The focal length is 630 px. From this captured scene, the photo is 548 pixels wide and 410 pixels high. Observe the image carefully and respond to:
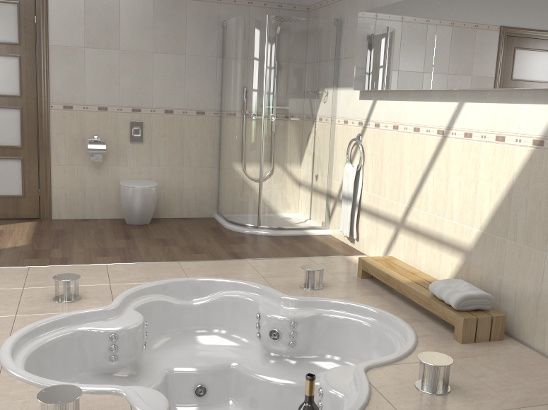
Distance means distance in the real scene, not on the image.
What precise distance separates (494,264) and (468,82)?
1041mm

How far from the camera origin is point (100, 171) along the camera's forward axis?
5940mm

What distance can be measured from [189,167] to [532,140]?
12.2 feet

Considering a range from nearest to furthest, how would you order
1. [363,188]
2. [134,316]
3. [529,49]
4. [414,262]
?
1. [529,49]
2. [134,316]
3. [414,262]
4. [363,188]

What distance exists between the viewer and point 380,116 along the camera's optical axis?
4.79 metres

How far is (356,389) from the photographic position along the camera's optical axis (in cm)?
268

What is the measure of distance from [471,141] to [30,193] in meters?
4.03

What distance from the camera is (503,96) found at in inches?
133

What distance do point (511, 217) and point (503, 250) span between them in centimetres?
19

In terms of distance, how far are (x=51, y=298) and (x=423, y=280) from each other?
7.24 feet

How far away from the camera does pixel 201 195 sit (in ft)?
20.5

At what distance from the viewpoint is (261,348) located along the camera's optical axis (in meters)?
3.87

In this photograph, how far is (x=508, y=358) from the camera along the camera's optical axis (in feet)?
9.88

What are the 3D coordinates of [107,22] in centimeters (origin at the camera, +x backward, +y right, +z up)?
(-574, -151, 165)

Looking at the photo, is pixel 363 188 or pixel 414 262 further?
pixel 363 188

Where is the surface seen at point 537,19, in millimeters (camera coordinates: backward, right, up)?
(-3009, 1272, 896)

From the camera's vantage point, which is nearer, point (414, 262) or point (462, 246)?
point (462, 246)

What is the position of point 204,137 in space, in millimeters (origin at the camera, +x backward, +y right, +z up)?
(-6174, -677, 664)

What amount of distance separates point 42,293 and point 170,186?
8.43ft

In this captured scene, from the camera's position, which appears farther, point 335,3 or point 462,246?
point 335,3

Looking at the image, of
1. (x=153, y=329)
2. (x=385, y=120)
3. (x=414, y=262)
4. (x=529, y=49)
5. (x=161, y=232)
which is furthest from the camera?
(x=161, y=232)

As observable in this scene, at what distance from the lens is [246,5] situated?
19.9 feet

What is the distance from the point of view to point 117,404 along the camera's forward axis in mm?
2409
